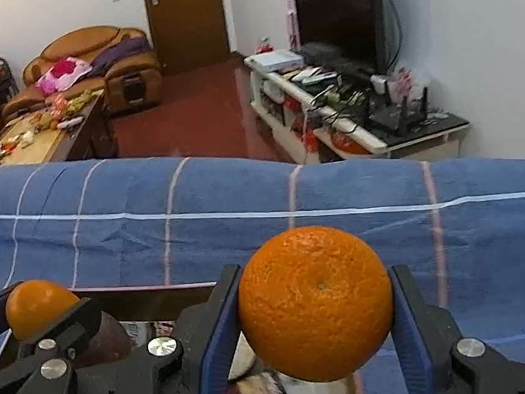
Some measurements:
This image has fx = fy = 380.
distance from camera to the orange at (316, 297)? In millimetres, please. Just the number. 93
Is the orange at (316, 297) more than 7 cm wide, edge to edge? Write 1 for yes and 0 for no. 0
